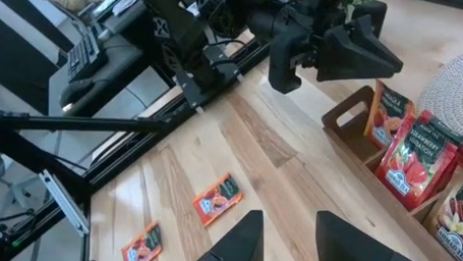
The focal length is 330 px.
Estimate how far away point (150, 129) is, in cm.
68.7
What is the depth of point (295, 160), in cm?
46.9
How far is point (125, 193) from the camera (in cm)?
65.1
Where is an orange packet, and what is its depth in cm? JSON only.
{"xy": [213, 202], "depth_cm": 50.2}
